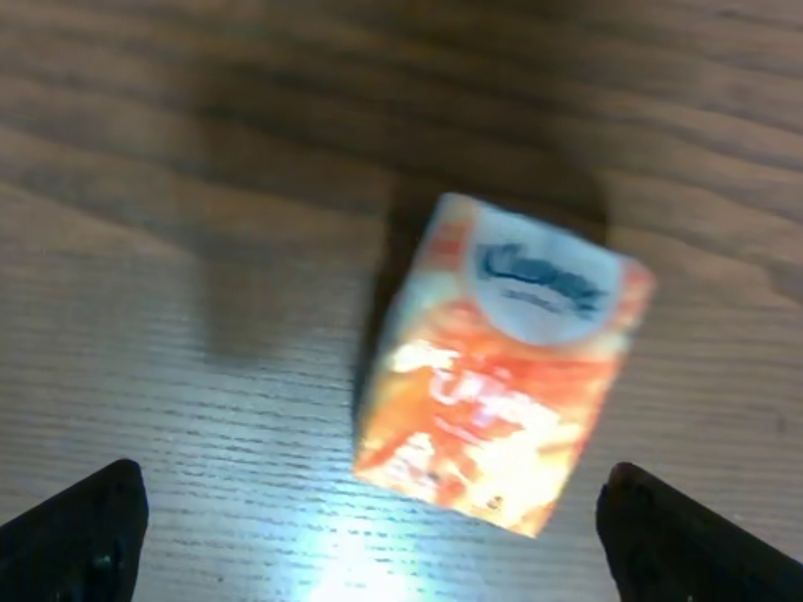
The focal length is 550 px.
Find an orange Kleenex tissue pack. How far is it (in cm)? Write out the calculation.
Position in the image: (507, 362)
Edges: (439, 504), (550, 226)
Apparent span = √((550 − 439)² + (504 − 226)²) = 299 px
Physical span ≈ 7.1 cm
Depth = focal length × physical span ÷ apparent span = 550 × 7.1 ÷ 299 = 13.1 cm
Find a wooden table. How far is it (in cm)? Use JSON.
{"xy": [29, 335], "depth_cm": 15.0}
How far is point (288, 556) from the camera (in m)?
0.164
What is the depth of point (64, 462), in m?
0.156
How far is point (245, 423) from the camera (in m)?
0.157
